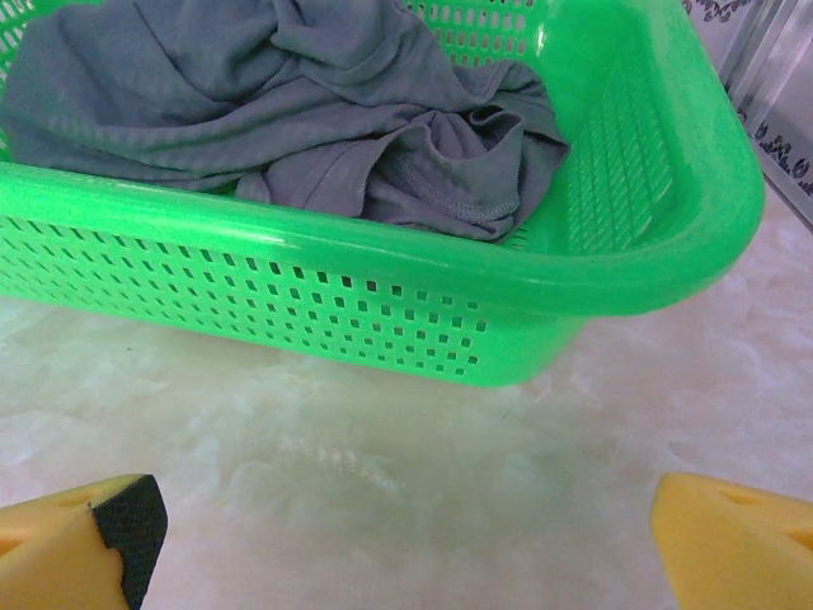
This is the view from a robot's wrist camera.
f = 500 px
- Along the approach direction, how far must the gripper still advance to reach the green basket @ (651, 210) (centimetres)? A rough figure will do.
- around 9 cm
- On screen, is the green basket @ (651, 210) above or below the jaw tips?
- above
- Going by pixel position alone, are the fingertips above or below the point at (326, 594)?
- above
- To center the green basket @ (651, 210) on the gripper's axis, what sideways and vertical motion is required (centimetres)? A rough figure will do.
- right by 8 cm; up by 3 cm
